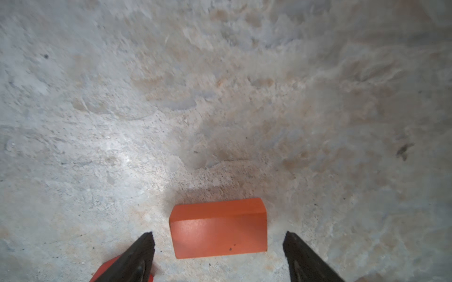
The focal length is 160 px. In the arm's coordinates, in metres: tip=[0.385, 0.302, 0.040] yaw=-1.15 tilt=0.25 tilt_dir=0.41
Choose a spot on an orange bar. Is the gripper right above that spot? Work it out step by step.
Orange bar: pixel (219, 228)
Spot straight below the gripper: (216, 237)
Error right in the image: about 0.002 m
Error up in the image: about 0.007 m
Image right, in the arm's axes = (cos(yaw), sin(yaw)) = (cos(-1.15), sin(-1.15)) = (0.408, -0.913)
Image up, in the arm's axes = (-sin(yaw), cos(yaw)) = (0.913, 0.408)
Move = error right * image right + error up * image up = 0.002 * (0.408, -0.913) + 0.007 * (0.913, 0.408) = (0.007, 0.001) m
Target = tip + move = (0.385, 0.302) + (0.007, 0.001) = (0.392, 0.303) m
Length of the move = sqrt(0.007^2 + 0.001^2) = 0.007 m
Lined up (within 0.02 m)? 0.007 < 0.02, so yes
